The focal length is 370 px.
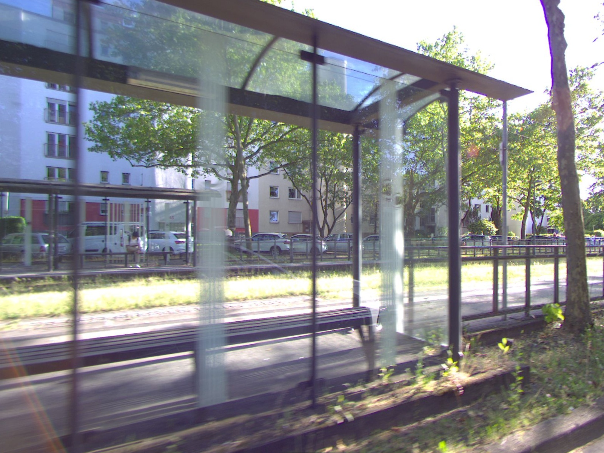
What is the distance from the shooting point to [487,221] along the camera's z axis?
2368 inches

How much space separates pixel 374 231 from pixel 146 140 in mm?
20370

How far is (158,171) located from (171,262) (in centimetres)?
2111

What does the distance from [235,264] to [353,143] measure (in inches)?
364

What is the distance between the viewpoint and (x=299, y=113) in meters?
2.39

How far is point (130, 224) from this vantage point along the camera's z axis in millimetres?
13389

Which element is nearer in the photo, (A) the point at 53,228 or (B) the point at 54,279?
(A) the point at 53,228

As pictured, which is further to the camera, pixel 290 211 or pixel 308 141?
pixel 290 211

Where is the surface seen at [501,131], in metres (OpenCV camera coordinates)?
(2.66, -1.22, 4.80)

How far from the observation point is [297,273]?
12.4 metres

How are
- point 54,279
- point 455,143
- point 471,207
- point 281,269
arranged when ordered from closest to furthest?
point 455,143 → point 54,279 → point 281,269 → point 471,207

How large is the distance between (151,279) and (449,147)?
9319mm

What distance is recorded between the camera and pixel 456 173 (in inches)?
118

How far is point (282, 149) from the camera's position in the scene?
24.9 metres

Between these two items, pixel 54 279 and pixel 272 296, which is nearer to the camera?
pixel 272 296

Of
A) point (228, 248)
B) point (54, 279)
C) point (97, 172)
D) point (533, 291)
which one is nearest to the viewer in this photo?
point (533, 291)

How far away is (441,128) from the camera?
3075 mm

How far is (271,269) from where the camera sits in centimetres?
1251

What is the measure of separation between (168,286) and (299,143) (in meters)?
7.51

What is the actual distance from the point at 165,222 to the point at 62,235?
3300cm

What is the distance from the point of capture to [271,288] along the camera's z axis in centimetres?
900

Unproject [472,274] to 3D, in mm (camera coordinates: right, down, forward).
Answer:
(5611, 1517, 11877)

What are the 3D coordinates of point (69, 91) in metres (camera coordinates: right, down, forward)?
(-1.10, -0.62, 1.84)
